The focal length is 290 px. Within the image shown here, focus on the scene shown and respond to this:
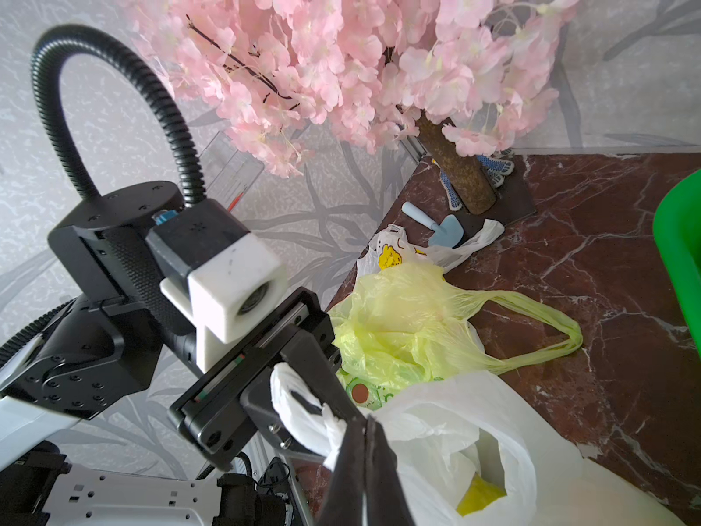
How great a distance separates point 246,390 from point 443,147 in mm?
419

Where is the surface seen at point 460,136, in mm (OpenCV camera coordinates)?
(114, -122, 302)

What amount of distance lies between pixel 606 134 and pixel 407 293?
1.278 feet

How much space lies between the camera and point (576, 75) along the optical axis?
0.409 metres

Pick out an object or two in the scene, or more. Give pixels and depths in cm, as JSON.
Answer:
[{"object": "yellow-green bag", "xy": [405, 319], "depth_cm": 46.2}]

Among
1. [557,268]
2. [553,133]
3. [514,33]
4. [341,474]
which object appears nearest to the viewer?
[341,474]

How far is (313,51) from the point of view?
0.942 ft

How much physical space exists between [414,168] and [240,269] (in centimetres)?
81.0

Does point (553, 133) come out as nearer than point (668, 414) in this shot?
No

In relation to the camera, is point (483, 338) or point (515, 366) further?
point (483, 338)

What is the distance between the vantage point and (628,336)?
0.320m

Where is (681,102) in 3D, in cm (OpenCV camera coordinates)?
(41.5, -18.7, 35.4)

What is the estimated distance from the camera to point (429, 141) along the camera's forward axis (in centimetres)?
44.4

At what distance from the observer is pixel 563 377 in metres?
0.344

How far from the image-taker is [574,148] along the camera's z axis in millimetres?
501

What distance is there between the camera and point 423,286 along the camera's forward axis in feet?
1.405

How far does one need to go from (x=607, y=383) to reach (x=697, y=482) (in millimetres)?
90

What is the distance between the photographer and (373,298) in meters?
0.473
